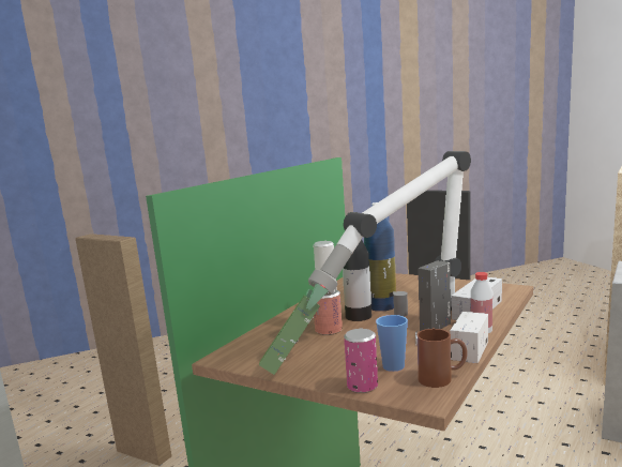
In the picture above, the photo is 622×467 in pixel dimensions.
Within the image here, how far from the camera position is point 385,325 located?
49.67 inches

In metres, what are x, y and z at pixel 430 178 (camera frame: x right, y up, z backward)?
(0.313, 0.142, -1.440)

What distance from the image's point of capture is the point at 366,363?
1127 millimetres

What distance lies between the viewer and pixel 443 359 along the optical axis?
1.127m

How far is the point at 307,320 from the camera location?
1211 millimetres

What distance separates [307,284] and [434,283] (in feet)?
1.856

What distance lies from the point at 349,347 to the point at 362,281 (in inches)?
16.29

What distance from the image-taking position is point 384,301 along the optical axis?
1.604 m

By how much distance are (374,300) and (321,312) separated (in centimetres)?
22.3

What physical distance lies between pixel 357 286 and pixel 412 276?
0.453 m

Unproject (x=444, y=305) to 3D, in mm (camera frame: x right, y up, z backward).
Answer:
(354, -192, -1441)

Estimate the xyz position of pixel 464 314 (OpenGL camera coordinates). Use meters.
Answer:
(0.375, -0.198, -1.329)

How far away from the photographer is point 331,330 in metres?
1.461

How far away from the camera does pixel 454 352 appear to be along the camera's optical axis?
4.098 ft

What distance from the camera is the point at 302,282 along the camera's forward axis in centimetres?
183.0

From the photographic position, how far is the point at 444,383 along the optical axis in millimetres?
1140
